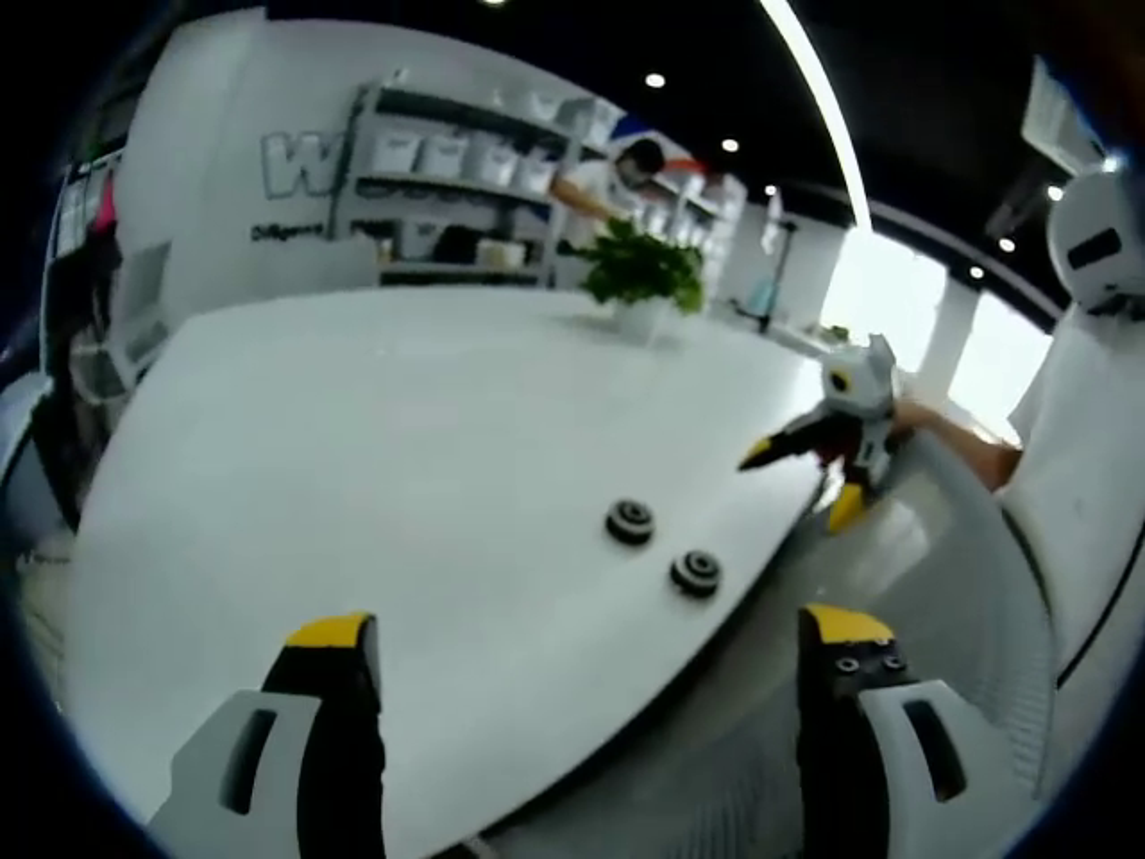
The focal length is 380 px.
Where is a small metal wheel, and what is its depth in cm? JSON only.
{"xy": [630, 523], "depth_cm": 30.3}
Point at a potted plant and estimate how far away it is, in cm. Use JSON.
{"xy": [641, 272], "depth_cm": 86.4}
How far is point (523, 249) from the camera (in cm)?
257.6
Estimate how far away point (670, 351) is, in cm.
93.5
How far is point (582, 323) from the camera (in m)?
1.004
